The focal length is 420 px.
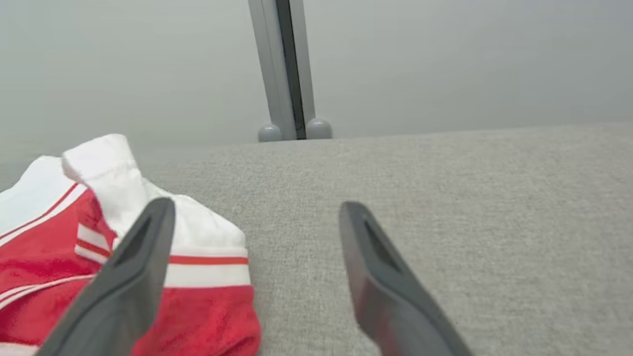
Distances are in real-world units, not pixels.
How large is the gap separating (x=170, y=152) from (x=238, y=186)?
0.354 ft

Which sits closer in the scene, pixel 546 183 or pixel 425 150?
pixel 546 183

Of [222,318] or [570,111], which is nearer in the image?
[222,318]

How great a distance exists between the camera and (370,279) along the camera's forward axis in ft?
0.276

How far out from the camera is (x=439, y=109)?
62.8cm

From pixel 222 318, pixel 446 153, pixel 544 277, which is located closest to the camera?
pixel 222 318

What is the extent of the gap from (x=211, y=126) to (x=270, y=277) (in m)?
0.492

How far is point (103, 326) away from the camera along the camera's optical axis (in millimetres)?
67

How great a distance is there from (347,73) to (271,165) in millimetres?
331

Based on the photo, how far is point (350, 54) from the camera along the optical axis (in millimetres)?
596

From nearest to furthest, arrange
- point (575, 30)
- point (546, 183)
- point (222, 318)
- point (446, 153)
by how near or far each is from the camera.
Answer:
point (222, 318) < point (546, 183) < point (446, 153) < point (575, 30)

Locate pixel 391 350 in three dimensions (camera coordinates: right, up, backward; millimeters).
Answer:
(13, -31, -76)

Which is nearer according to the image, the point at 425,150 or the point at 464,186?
the point at 464,186

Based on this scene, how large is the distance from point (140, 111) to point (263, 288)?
0.543 meters

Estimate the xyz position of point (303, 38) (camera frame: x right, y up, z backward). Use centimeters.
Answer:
(-1.9, 19.6, -59.1)

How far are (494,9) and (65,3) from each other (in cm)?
58.5

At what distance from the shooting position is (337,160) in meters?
0.321

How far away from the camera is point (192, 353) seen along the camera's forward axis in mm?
153

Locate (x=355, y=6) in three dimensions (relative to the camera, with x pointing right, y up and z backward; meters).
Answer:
(0.050, 0.224, -0.563)

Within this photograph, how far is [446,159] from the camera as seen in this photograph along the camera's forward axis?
0.991 feet

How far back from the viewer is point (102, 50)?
0.605m

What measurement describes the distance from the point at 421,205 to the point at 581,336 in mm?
102

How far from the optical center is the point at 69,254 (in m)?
0.192
